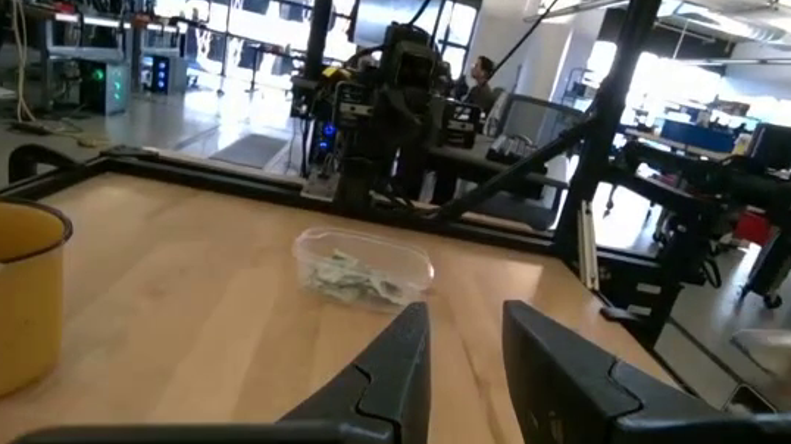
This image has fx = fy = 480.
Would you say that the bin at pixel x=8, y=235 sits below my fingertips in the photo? No.
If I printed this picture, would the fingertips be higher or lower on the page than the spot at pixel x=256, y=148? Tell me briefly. In the picture, the fingertips appear lower than the spot at pixel x=256, y=148.
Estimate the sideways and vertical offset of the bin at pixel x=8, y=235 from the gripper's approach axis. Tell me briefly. You'd move 29 centimeters to the left and 5 centimeters down.
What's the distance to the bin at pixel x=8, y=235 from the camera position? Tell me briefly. That's 32 centimeters.
